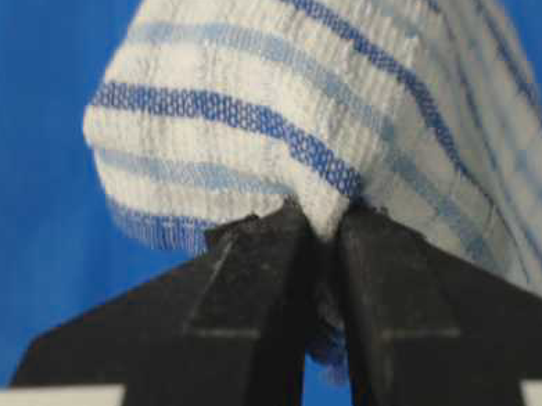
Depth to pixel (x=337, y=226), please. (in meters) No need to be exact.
0.13 m.
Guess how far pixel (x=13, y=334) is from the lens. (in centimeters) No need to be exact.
51 cm.
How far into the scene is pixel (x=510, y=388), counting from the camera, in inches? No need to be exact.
3 in.
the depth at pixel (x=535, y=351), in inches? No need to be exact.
3 in.
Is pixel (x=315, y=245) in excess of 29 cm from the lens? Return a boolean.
False
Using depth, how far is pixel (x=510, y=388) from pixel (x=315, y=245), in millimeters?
66 mm.
